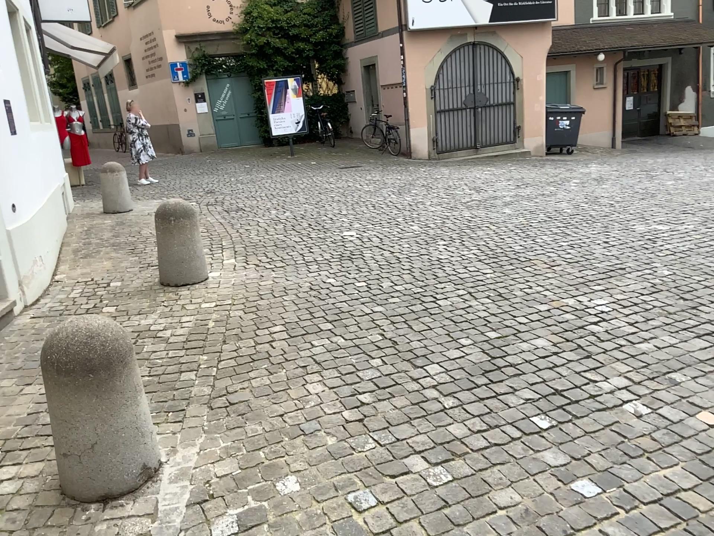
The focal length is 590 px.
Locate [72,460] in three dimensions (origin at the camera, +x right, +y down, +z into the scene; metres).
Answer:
(-1.09, 0.75, 2.32)

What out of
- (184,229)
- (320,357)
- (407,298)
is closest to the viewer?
(320,357)

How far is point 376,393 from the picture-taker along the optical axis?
3023 mm

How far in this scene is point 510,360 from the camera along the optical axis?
3.33 m

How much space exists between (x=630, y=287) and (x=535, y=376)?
1.77 metres

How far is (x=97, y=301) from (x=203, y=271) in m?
0.84

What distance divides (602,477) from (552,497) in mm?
255

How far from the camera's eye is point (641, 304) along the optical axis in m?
4.10

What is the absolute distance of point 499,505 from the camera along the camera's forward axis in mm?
2180

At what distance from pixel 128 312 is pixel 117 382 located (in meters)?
2.16

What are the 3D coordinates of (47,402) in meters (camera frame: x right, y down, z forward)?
(-1.21, 0.53, 2.36)

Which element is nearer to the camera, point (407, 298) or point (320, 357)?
point (320, 357)

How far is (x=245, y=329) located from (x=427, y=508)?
2.06 metres

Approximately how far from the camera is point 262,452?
2566mm

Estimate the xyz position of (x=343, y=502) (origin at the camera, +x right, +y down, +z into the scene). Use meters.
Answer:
(-0.03, 0.88, 2.23)

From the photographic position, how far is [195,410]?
2959mm

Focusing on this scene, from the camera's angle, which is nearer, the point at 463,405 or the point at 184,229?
the point at 463,405

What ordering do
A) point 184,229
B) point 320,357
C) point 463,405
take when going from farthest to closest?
point 184,229, point 320,357, point 463,405

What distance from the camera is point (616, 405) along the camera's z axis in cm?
283

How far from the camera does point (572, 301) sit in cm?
420

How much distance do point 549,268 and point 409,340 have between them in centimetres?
190

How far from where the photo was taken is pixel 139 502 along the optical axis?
7.58 ft
